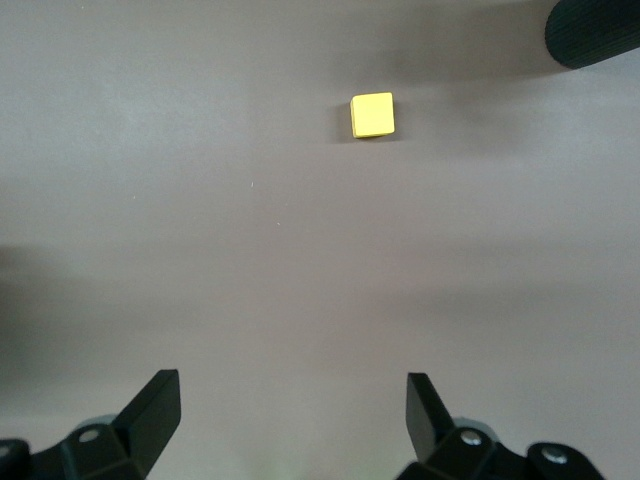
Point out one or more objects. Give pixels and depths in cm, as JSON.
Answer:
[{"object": "yellow block", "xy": [372, 114], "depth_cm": 48.3}]

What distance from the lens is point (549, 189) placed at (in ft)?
1.824

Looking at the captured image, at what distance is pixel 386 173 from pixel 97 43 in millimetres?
435

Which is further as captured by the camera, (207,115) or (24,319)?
(24,319)

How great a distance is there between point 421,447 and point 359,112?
0.424 m

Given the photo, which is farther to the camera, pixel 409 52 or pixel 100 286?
pixel 100 286

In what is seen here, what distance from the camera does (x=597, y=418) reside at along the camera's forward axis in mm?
625

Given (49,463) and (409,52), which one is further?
(409,52)

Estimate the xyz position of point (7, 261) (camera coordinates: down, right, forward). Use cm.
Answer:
(3.0, -47.9, 58.3)

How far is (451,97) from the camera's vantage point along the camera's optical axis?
533 mm

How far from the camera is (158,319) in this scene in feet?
1.967

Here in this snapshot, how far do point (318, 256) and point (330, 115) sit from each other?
0.664 ft

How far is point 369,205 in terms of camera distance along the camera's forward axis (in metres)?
0.563

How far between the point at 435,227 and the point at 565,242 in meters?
0.197

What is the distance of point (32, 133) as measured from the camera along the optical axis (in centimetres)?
54.6

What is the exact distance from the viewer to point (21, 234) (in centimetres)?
57.5

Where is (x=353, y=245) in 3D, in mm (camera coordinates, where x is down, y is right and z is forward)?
(6, 46, 574)

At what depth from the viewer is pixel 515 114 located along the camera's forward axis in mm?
537
